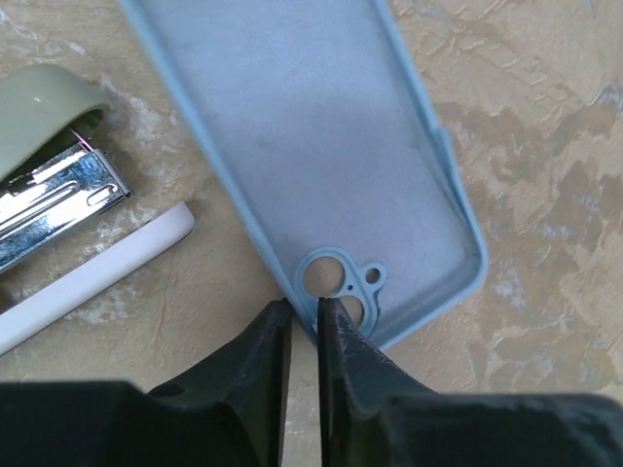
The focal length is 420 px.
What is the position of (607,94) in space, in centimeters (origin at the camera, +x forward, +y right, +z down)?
(18.7, 13.8, -6.4)

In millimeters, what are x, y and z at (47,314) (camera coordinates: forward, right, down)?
(104, -65, 20)

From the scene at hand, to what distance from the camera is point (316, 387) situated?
160 mm

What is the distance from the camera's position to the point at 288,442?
0.16 m

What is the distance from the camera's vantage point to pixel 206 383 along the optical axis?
77 mm

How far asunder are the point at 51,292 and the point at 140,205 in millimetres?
40

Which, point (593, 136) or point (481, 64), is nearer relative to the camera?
point (481, 64)

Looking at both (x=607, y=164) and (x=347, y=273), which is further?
(x=607, y=164)

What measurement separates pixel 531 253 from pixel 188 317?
0.15 metres

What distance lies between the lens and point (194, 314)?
0.14 metres

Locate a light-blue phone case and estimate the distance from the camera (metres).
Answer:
[338, 146], 0.151 metres

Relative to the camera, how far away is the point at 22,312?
102mm

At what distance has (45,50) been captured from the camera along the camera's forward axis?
12.3 centimetres

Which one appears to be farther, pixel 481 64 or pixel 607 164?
pixel 607 164

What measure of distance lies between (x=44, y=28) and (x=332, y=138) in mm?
92

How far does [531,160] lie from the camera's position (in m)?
0.18

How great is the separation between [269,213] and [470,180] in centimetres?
8.5

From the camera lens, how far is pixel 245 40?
13.7 centimetres
